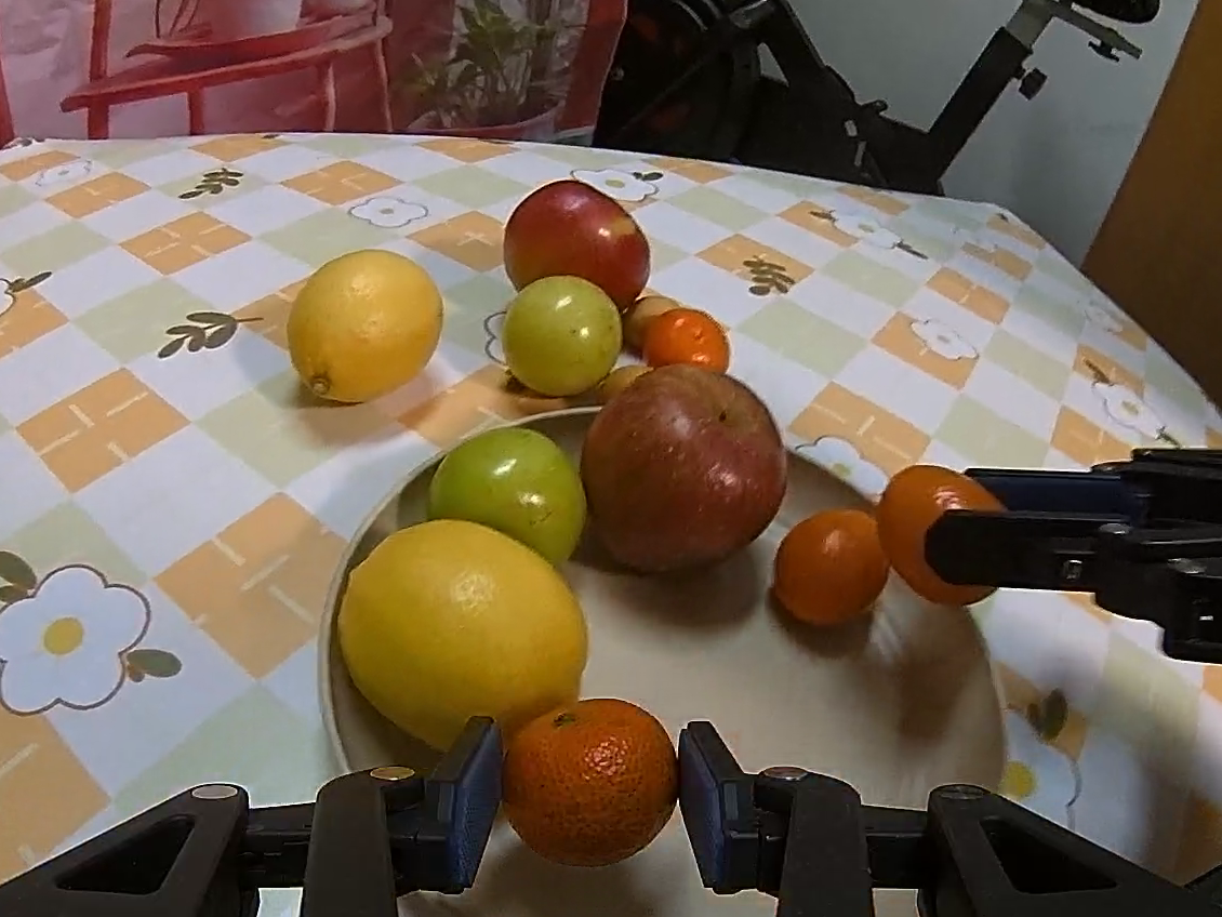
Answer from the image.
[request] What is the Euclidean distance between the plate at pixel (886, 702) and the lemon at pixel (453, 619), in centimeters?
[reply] Just about 14.2 centimeters.
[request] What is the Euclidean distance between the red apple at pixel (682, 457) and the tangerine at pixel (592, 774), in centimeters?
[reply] Just about 10.7 centimeters.
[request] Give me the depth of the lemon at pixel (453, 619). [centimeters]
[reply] Estimated at 17.4 centimeters.
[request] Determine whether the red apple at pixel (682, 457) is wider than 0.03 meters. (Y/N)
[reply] Y
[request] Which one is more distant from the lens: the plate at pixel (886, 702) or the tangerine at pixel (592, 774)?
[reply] Probably the plate.
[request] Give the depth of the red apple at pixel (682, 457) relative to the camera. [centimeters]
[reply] The camera is 22.1 centimeters from the red apple at pixel (682, 457).
